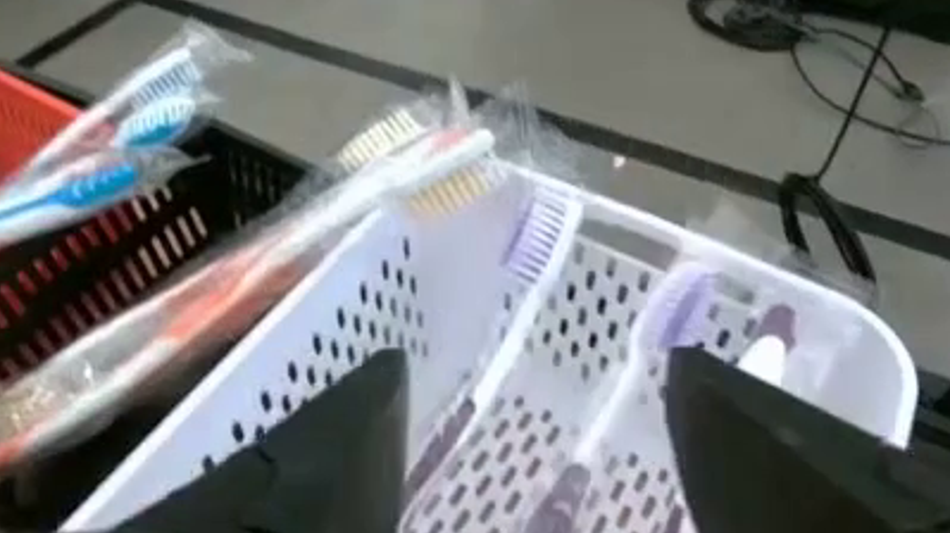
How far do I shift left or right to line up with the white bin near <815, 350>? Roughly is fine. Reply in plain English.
Should be 84mm right.
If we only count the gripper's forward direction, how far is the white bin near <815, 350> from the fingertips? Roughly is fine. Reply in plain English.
Approx. 86mm.
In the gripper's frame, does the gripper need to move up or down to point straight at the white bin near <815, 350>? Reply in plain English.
Go down.
